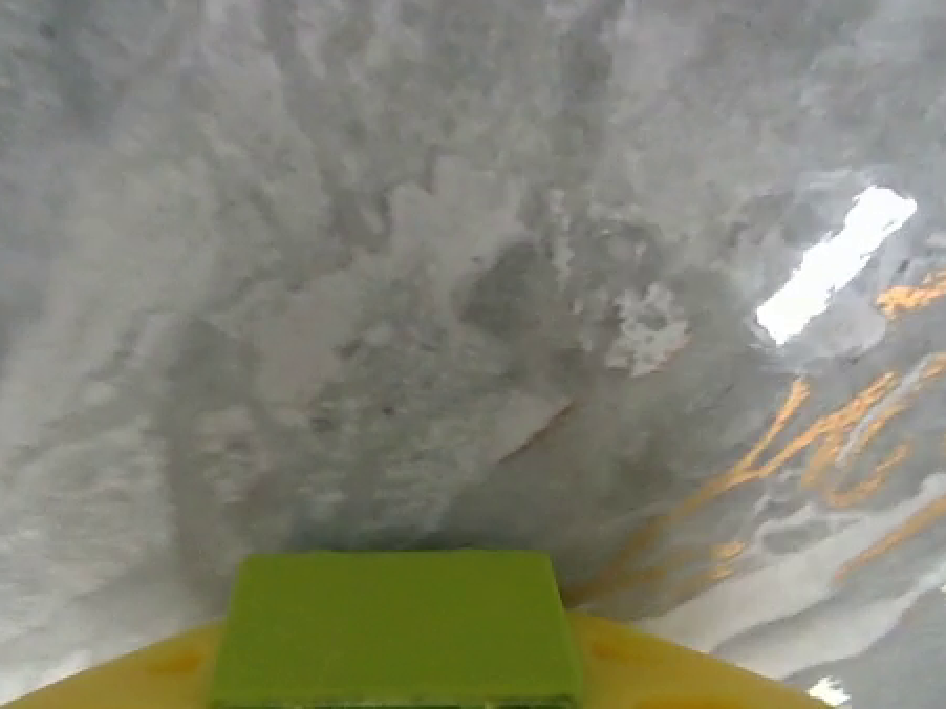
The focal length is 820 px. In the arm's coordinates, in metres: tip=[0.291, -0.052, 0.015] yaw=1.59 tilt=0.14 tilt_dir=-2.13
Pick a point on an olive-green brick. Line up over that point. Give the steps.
Olive-green brick: pixel (397, 684)
Spot straight below the gripper: (394, 659)
Gap right in the picture ≈ 0.003 m
Gap up in the picture ≈ 0.014 m (measured in the arm's xy plane; from this camera angle, the point appears below the landing spot)
Picture right, in the arm's axes = (cos(yaw), sin(yaw)) = (cos(1.59), sin(1.59)) = (-0.019, 1.000)
Picture up, in the arm's axes = (-sin(yaw), cos(yaw)) = (-1.000, -0.019)
Move = gap right * picture right + gap up * picture up = 0.003 * (-0.019, 1.000) + 0.014 * (-1.000, -0.019) = (-0.014, 0.003) m
Target = tip + move = (0.291, -0.052) + (-0.014, 0.003) = (0.277, -0.049) m
Distance to move = sqrt((-0.014)^2 + 0.003^2) = 0.014 m
Lined up already (within 0.02 m)? 0.014 < 0.02, so yes
